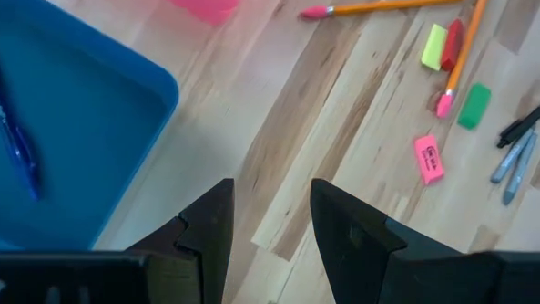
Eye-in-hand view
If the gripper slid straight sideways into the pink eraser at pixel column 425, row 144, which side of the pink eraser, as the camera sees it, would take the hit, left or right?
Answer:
left
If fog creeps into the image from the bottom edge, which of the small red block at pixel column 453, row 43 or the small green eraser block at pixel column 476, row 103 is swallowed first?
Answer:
the small green eraser block
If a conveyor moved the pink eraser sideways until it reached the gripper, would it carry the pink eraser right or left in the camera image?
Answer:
left
